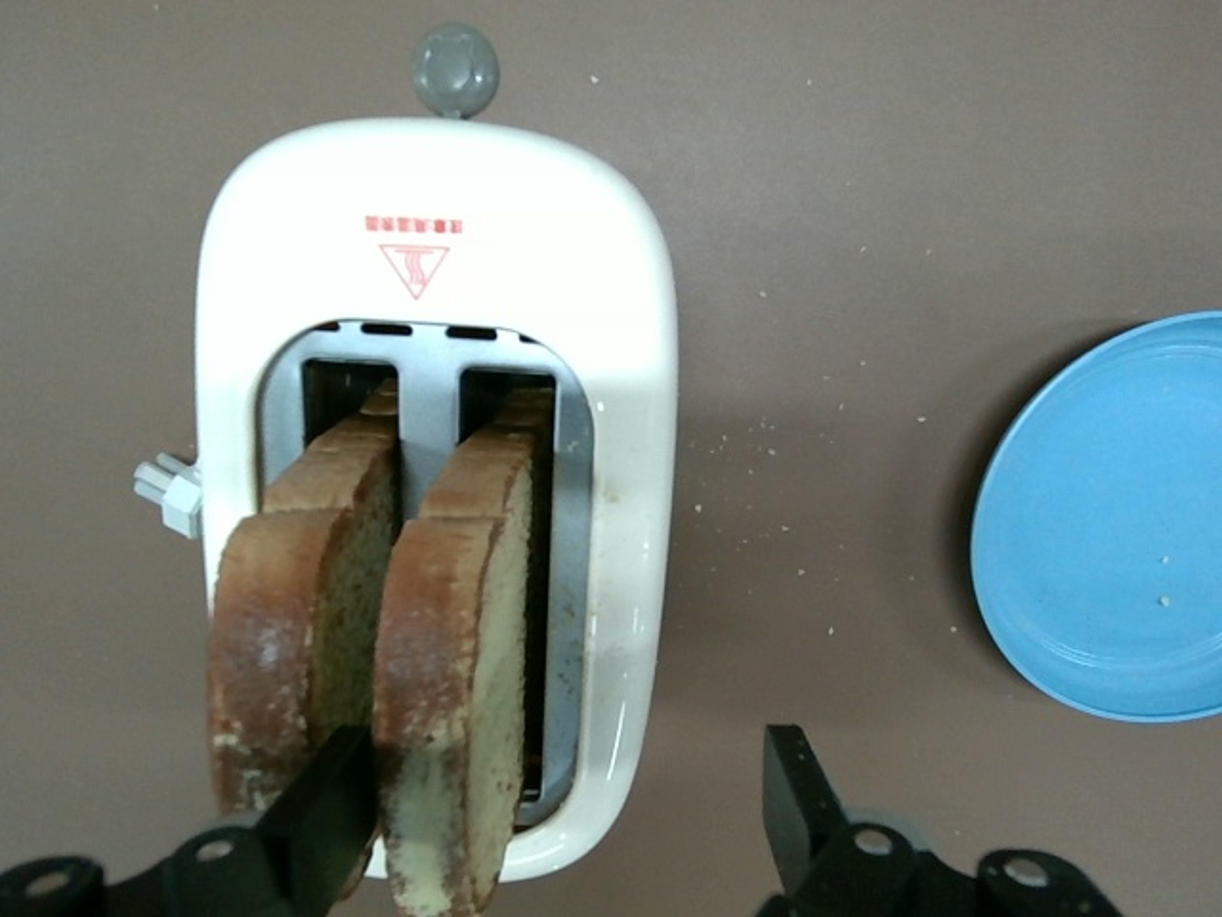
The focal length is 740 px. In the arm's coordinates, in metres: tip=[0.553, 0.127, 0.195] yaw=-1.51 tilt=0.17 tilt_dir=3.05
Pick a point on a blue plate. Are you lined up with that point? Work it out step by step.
Blue plate: at (1096, 530)
Spot straight below the gripper: (583, 652)
Gap right in the image ≈ 0.240 m
Gap up in the image ≈ -0.025 m (as if seen from straight overhead; perspective puts the point's pixel above the landing spot)
Image right, in the arm's axes = (cos(yaw), sin(yaw)) = (cos(-1.51), sin(-1.51)) = (0.061, -0.998)
Image up, in the arm's axes = (-sin(yaw), cos(yaw)) = (0.998, 0.061)
Move = gap right · image right + gap up · image up = 0.240 · (0.061, -0.998) + (-0.025) · (0.998, 0.061) = (-0.010, -0.241) m
New position = tip + move = (0.553, 0.127) + (-0.010, -0.241) = (0.543, -0.114) m
Distance to move = √((-0.010)² + (-0.241)²) = 0.241 m
Lined up (within 0.02 m)? 0.241 ≥ 0.02, so no
